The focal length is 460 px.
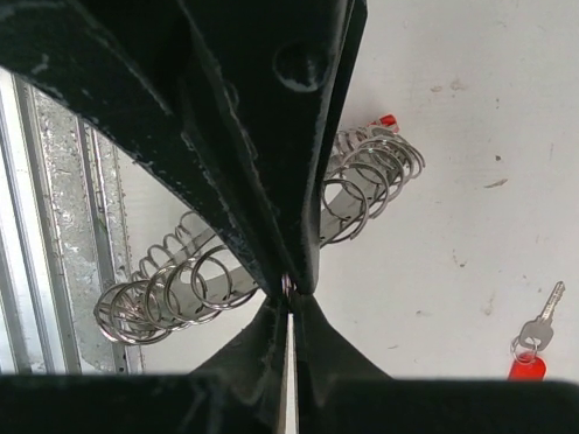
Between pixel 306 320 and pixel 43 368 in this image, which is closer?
pixel 306 320

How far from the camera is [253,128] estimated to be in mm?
74

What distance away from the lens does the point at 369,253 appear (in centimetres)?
29.2

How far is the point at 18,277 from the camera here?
0.28 m

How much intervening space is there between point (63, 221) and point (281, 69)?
24.8cm

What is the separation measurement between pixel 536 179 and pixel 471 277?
0.08m

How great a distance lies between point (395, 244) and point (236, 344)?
21.5 centimetres

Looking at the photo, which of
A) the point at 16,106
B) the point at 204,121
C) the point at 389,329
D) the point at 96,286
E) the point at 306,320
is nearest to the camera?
the point at 204,121

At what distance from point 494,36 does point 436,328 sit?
18.8 cm

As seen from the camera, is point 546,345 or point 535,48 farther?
point 546,345

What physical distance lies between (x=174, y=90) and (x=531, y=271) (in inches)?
12.02

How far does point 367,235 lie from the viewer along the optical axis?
28.9 centimetres

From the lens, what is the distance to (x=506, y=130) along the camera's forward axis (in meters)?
0.28

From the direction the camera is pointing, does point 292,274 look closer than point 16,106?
Yes

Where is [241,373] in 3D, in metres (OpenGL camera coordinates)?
(-0.008, -0.027, -0.076)

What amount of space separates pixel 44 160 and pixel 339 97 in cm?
21.0

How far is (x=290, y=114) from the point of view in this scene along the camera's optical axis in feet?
0.23

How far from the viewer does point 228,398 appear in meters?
0.04

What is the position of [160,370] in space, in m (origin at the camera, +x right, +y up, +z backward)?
(-0.085, -0.102, -0.297)

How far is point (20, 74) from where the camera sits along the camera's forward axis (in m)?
0.06

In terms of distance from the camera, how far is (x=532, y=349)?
0.32 metres

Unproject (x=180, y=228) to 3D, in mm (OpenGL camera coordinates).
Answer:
(-65, -7, -273)

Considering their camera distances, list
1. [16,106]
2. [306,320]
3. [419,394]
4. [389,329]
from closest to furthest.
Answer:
[419,394], [306,320], [16,106], [389,329]
